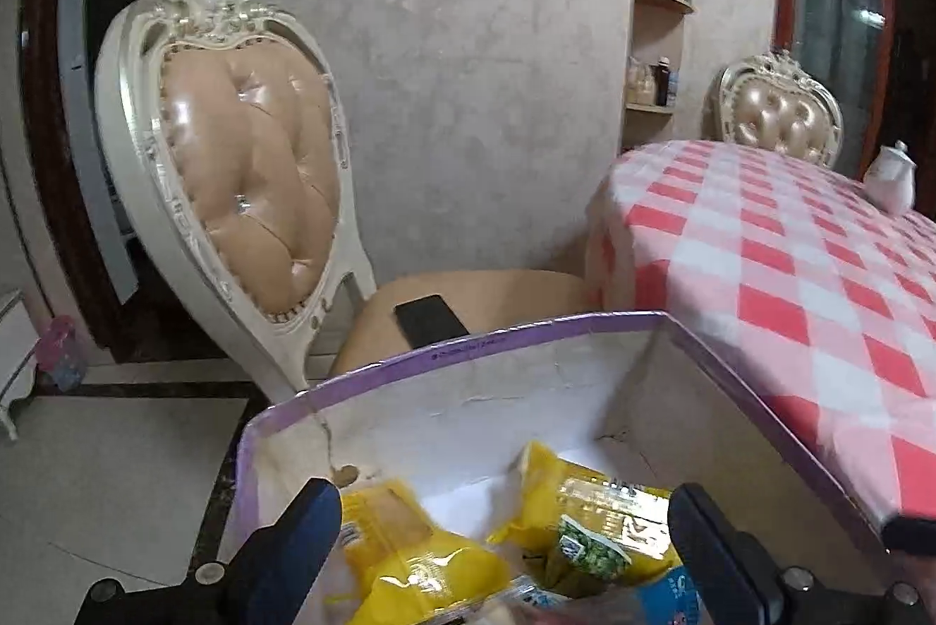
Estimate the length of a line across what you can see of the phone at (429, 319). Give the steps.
Actual size ≈ 8.3 cm
Endpoints: (399, 328), (455, 313)
Apparent size = √((455 − 399)² + (328 − 313)²) = 58 px
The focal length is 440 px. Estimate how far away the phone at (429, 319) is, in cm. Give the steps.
Distance = focal length × actual size / apparent size = 440 × 8.3 / 58 = 63.0 cm
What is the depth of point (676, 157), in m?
0.602
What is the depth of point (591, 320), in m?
0.235
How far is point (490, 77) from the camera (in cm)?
88.0
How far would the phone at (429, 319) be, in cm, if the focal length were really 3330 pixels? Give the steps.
Distance = focal length × actual size / apparent size = 3330 × 8.3 / 58 = 476.5 cm
